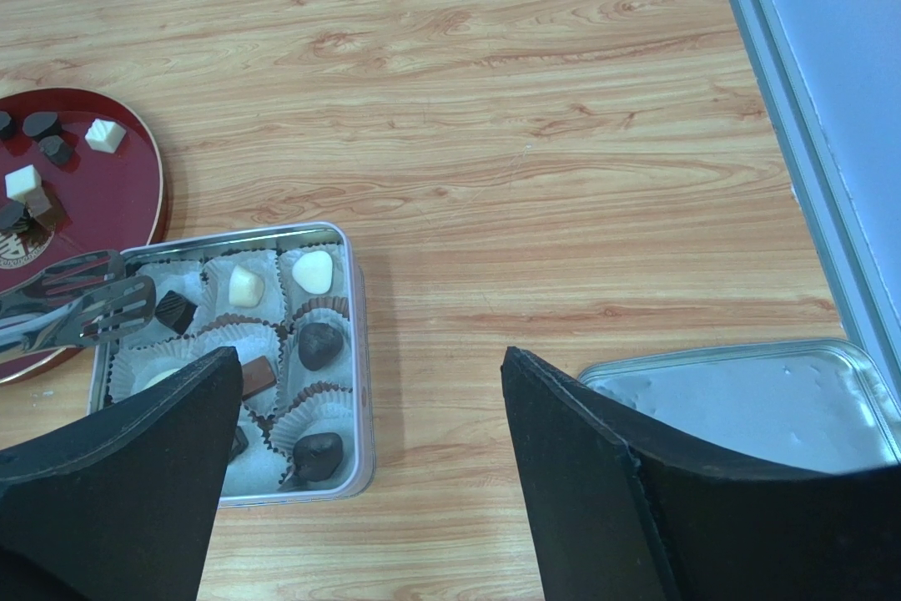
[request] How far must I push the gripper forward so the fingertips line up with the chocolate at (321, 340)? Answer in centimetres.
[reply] 13.6
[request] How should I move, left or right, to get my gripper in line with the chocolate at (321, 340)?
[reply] left
